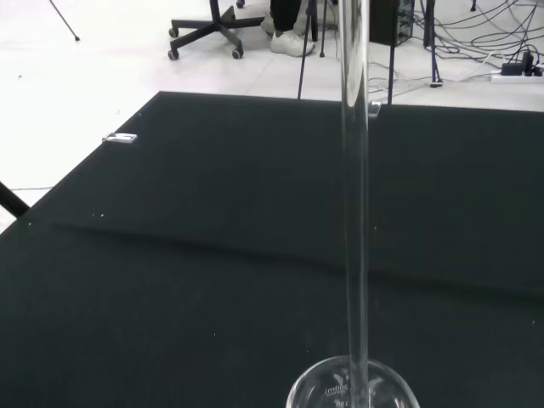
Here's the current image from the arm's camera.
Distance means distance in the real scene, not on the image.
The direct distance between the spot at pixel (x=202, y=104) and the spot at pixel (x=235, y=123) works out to 8.7 centimeters.
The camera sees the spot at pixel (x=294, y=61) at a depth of 272.1 centimeters.
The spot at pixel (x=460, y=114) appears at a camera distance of 68.4 centimeters.
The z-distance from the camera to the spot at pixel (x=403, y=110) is 70.6 centimeters.
